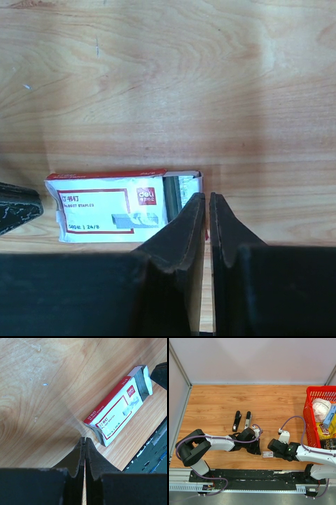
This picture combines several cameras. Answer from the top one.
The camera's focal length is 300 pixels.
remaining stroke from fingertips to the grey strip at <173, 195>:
7 millimeters
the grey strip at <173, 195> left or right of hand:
left
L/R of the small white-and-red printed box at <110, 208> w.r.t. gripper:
left
